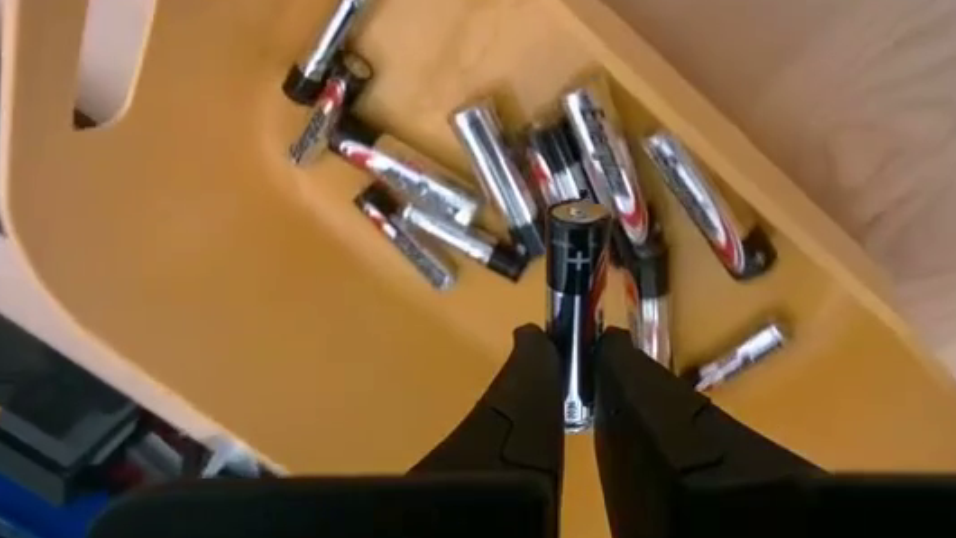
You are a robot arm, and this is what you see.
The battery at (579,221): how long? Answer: About 1.5 inches.
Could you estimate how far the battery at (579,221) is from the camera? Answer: About 3.8 inches.
